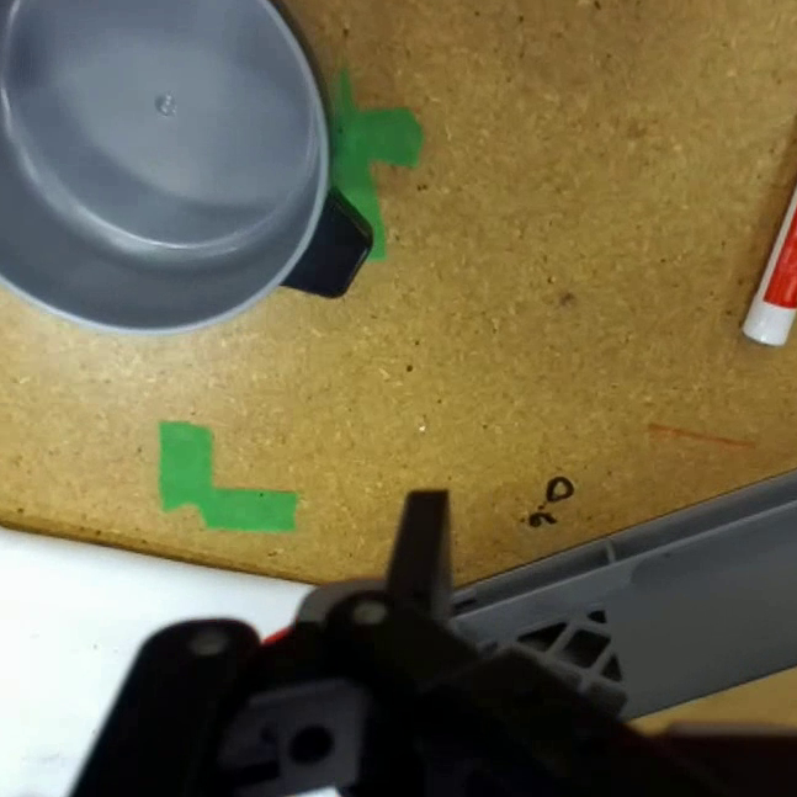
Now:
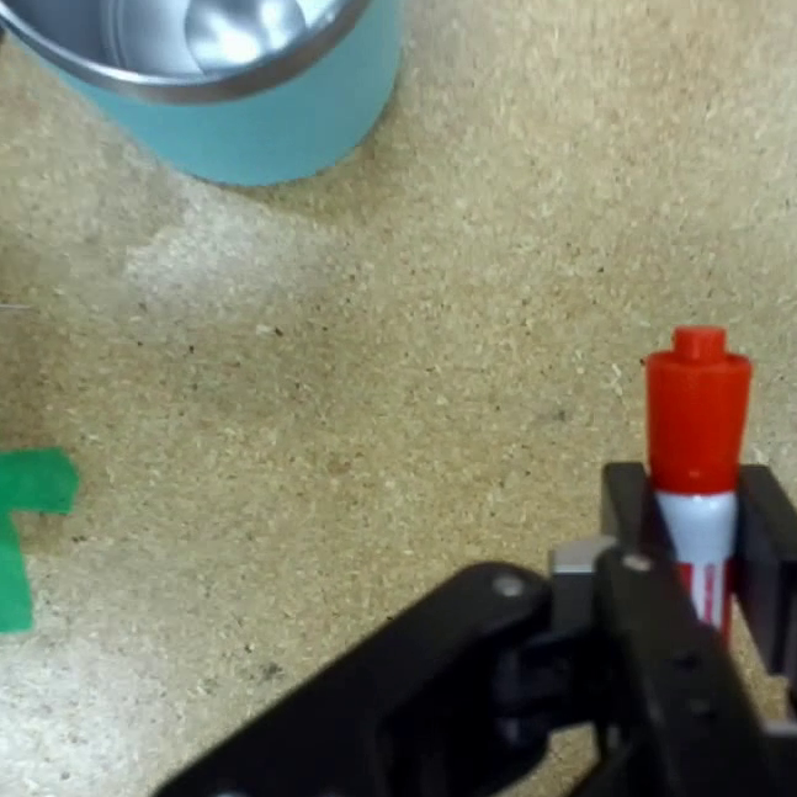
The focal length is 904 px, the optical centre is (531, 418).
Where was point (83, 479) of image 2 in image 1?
[426, 137]
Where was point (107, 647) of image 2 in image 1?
[442, 274]
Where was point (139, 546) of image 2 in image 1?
[469, 195]
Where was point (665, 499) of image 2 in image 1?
moved
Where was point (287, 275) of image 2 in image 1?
out of view
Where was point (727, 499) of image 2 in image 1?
moved
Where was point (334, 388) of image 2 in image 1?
[640, 59]
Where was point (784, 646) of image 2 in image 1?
on the gripper
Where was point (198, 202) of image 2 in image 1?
out of view
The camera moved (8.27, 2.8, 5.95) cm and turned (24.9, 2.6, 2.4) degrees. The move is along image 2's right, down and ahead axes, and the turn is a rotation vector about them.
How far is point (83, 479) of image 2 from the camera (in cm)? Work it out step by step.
Same point in image 1: (426, 137)
Lens distortion: small
Without the rotation = (426, 137) rotated by (-24.9, -2.6, -2.4) degrees = (385, 544)
Shift in x = 385 − 83 = 302 px
Pixels from centre = 385 − 531 = -146 px
Depth = (focal length × move right − pixels from centre × move ahead) / shift = (904 × 8.27 − (-146) × 5.95) / 302 = (7476.08 − (-868.7)) / 302 = 8344.78 / 302 = 27.6 cm
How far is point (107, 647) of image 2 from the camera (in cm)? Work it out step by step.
Same point in image 1: (442, 274)
Lens distortion: small
Without the rotation = (442, 274) rotated by (-24.9, -2.6, -2.4) degrees = (399, 680)
Shift in x = 399 − 107 = 292 px
Pixels from centre = 399 − 531 = -132 px
Depth = (focal length × move right − pixels from centre × move ahead) / shift = (904 × 8.27 − (-132) × 5.95) / 292 = (7476.08 − (-785.4)) / 292 = 8261.48 / 292 = 28.3 cm
